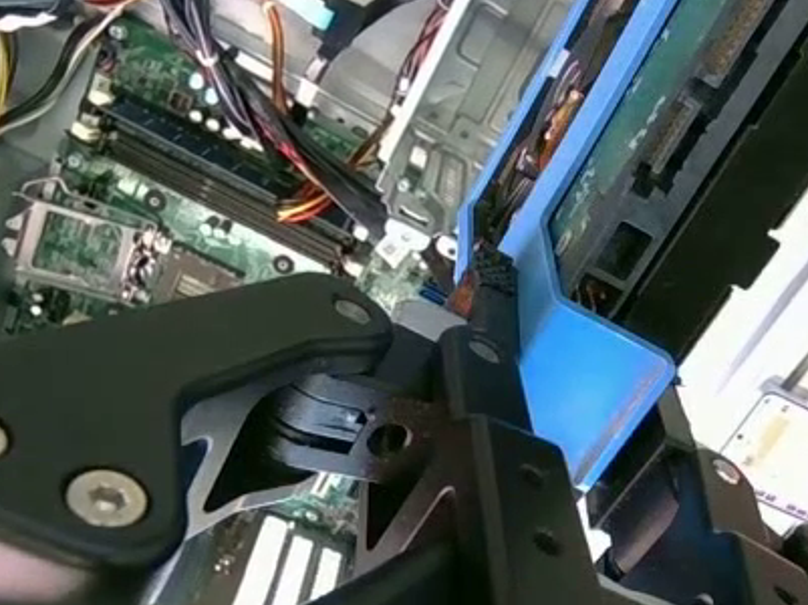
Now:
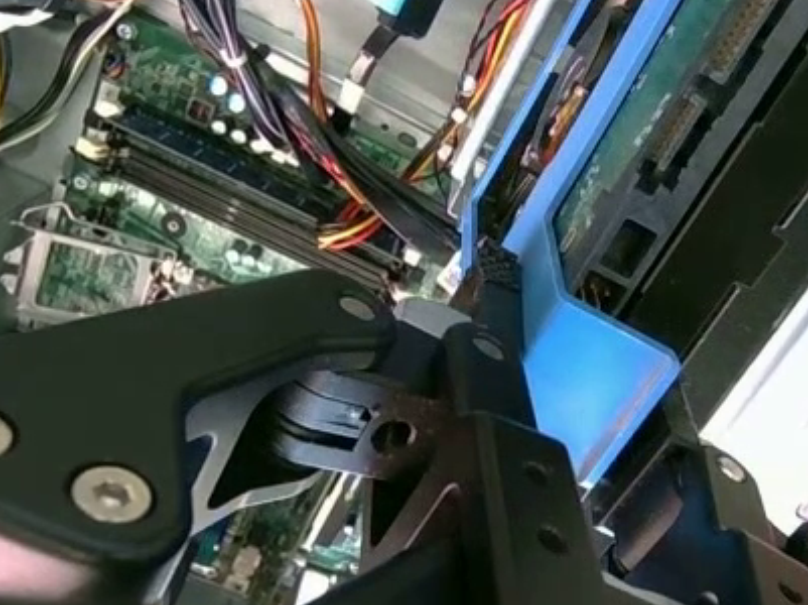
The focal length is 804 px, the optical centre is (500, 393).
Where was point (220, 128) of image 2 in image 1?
[197, 117]
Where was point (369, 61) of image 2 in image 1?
[323, 63]
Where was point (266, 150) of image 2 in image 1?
[236, 137]
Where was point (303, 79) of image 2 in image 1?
[267, 76]
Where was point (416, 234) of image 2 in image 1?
[358, 210]
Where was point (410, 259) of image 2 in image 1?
[359, 234]
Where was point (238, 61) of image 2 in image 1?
[211, 60]
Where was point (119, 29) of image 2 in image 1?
[112, 30]
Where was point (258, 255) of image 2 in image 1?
[228, 229]
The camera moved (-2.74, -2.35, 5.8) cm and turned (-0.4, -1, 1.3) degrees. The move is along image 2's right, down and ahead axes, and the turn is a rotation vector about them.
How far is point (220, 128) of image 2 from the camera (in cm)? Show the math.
Match in image 1: (197, 117)
Lens distortion: small
Corrected for the turn = (197, 117) rotated by (0.4, 1, -1.3) degrees = (206, 119)
Parallax in x = 206 - 220 = -14 px
Pixels from centre = 206 - 500 = -294 px
Depth = (focal length · move right - pixels from centre · move ahead) / parallax = (804 · (-2.74) - (-294) · 5.8) / (-14) = (-2202.96 - (-1705.2)) / (-14) = -497.76 / (-14) = 35.6 cm
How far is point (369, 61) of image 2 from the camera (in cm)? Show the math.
Match in image 1: (323, 63)
Lens distortion: small
Corrected for the turn = (323, 63) rotated by (0.4, 1, -1.3) degrees = (330, 62)
Parallax in x = 330 - 369 = -39 px
Pixels from centre = 330 - 500 = -170 px
Depth = (focal length · move right - pixels from centre · move ahead) / parallax = (804 · (-2.74) - (-170) · 5.8) / (-39) = (-2202.96 - (-986)) / (-39) = -1216.96 / (-39) = 31.2 cm
